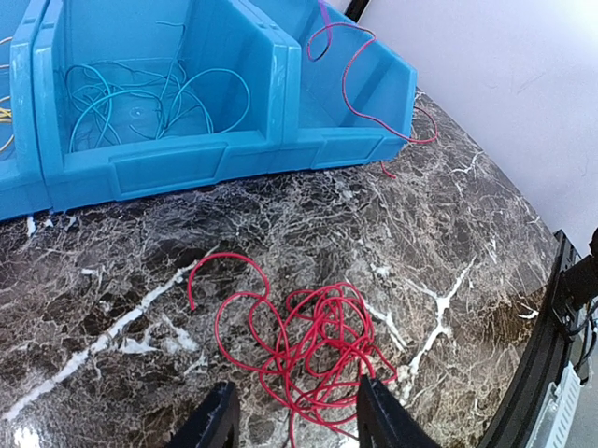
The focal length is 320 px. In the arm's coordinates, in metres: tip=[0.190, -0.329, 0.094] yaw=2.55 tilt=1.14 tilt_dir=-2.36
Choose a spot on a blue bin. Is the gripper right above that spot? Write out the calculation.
Blue bin: pixel (23, 195)
Spot straight below the gripper: (239, 415)
Error right in the image ~ -0.143 m
Error up in the image ~ 0.081 m
Image right, in the arm's axes = (cos(yaw), sin(yaw)) = (cos(2.55), sin(2.55)) = (-0.830, 0.558)
Image up, in the arm's axes = (-sin(yaw), cos(yaw)) = (-0.558, -0.830)
Move = error right * image right + error up * image up = -0.143 * (-0.830, 0.558) + 0.081 * (-0.558, -0.830) = (0.073, -0.147) m
Target = tip + move = (0.190, -0.329) + (0.073, -0.147) = (0.263, -0.476) m
Length of the move = sqrt(0.073**2 + (-0.147)**2) = 0.164 m
Lined up (within 0.02 m)? 0.164 >= 0.02, so no
